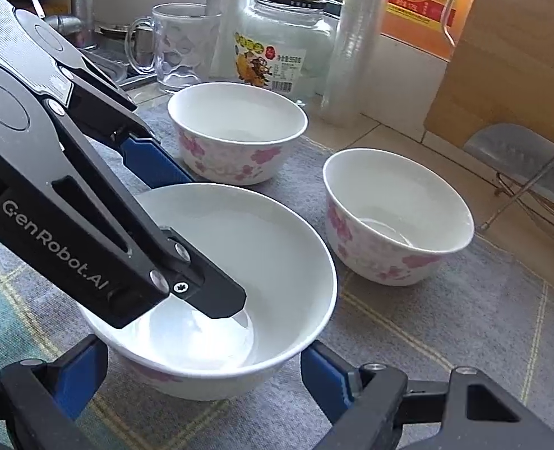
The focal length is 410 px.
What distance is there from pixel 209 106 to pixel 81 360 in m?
0.288

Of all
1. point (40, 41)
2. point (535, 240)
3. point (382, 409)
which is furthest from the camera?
point (535, 240)

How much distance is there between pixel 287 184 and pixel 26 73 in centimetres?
25.2

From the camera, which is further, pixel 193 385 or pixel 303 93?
pixel 303 93

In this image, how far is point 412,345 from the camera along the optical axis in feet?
0.806

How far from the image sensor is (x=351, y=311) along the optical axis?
0.256 meters

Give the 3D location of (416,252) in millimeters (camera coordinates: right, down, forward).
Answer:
(81, 15, 231)

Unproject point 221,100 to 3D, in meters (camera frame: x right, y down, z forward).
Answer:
(-0.047, -0.112, 0.360)

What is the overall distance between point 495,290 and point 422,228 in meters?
0.083

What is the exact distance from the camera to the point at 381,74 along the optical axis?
1.542 ft

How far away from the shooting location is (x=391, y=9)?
1.408 ft

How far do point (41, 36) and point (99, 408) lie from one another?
174 millimetres

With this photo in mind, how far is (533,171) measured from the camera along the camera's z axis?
1.067 feet

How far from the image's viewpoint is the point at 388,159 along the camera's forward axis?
1.022 feet

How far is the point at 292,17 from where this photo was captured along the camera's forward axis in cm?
40.3

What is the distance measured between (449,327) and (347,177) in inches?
5.07

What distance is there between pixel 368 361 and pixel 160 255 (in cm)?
15.9

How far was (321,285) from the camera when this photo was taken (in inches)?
6.10

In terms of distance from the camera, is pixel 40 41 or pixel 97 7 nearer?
pixel 40 41

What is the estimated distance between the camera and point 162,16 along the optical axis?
1.286ft

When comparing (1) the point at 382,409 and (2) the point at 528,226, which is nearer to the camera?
(1) the point at 382,409

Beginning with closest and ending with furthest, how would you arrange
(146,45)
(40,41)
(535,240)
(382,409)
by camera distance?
(382,409), (40,41), (535,240), (146,45)

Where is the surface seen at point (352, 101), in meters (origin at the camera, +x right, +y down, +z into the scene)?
(0.088, -0.139, 0.454)
